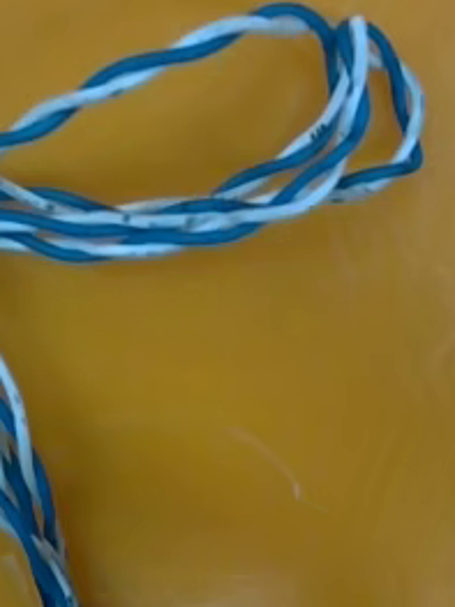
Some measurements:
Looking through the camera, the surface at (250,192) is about 85mm away.
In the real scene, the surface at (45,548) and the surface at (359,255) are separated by 43mm, point to point.
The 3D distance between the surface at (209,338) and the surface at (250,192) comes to 16mm.
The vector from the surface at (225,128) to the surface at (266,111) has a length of 4mm.
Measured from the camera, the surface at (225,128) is 85mm away.
